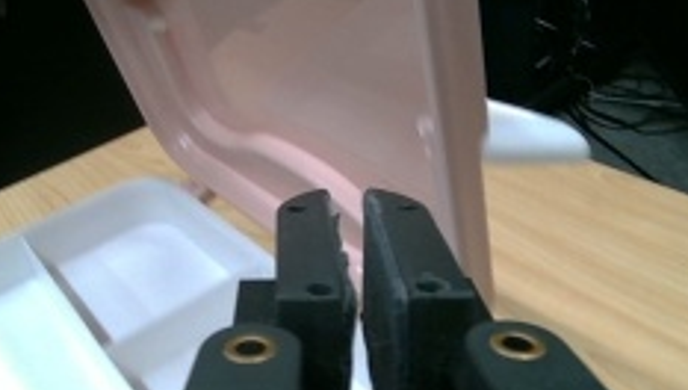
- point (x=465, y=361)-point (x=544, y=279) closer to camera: point (x=465, y=361)
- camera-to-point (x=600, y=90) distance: 202.0 centimetres
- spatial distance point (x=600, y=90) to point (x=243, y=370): 213.6 centimetres
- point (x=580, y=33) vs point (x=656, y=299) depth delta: 147.7 centimetres
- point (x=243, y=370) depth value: 6.4 centimetres
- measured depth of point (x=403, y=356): 7.6 centimetres
